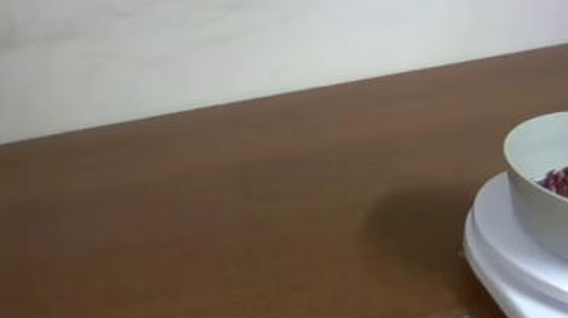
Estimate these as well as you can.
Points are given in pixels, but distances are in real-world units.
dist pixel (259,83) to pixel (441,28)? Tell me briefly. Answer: 9.3 inches or so.
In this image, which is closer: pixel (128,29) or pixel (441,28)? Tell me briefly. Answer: Pixel (128,29), by the look of it.
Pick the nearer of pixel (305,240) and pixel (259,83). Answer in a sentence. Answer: It looks like pixel (305,240) is nearer.
